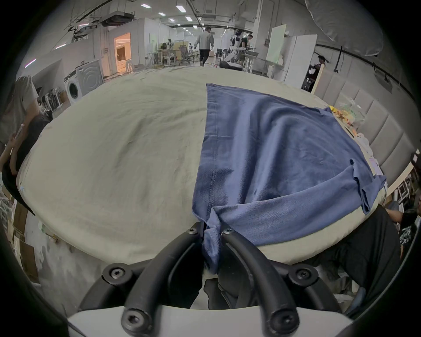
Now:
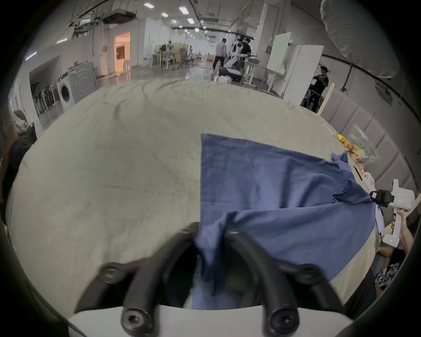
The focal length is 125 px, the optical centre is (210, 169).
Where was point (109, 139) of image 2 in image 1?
[140, 90]
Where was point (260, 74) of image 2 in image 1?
[259, 66]
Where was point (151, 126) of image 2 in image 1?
[171, 83]
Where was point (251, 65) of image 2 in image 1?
[250, 58]
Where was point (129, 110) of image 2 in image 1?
[151, 80]
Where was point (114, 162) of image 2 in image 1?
[147, 95]
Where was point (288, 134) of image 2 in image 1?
[275, 93]
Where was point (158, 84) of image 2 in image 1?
[165, 70]
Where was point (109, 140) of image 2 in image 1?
[140, 90]
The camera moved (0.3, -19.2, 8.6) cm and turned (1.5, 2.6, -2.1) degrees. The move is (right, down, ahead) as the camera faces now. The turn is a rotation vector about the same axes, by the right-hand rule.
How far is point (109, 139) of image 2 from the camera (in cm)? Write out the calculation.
Same point in image 1: (140, 90)
Lens distortion: too large to triangulate
Estimated depth ≈ 23.0 cm
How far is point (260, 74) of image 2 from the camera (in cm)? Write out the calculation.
Same point in image 1: (259, 66)
Lens distortion: too large to triangulate
Estimated depth ≈ 387.6 cm
